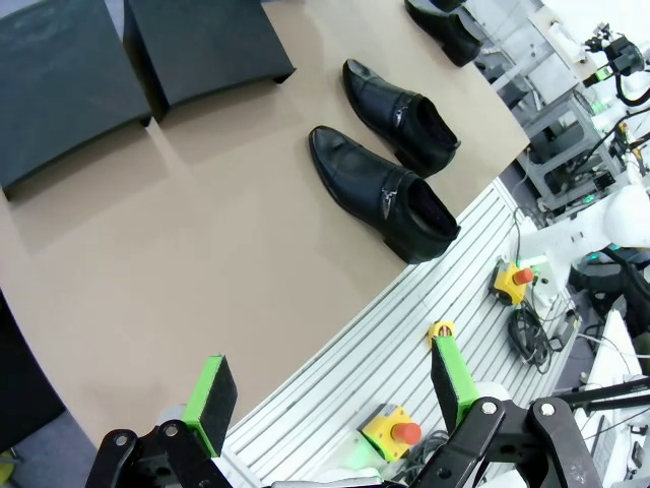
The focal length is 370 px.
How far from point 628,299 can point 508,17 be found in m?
3.083

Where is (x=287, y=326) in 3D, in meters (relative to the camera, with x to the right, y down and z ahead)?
(-0.051, 0.097, 0.463)

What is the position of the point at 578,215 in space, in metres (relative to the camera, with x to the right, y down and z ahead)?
(0.632, -0.089, 0.780)

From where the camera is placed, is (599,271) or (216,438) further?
(599,271)

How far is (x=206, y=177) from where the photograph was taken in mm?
475

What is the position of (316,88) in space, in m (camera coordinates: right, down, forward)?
(-0.021, -0.289, 0.619)

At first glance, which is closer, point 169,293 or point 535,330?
point 169,293

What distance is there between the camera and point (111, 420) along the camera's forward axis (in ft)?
1.080

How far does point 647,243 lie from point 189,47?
94.5 cm

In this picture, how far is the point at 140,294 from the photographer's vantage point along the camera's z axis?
39.2cm

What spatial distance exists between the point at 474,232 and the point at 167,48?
79.6 centimetres

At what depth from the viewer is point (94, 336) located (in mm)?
351

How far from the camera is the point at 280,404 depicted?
562 millimetres

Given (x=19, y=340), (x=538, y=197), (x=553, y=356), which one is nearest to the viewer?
(x=19, y=340)

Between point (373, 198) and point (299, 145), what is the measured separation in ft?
0.482

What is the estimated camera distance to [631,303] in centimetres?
206.3

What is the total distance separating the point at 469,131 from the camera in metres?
0.800

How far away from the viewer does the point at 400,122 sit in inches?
23.49

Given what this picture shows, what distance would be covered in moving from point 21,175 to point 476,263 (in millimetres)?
912

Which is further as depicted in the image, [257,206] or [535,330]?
[535,330]

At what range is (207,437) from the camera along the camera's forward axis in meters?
0.106

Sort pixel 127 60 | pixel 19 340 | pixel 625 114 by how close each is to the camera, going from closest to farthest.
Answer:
pixel 127 60
pixel 19 340
pixel 625 114

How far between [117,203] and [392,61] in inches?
25.68
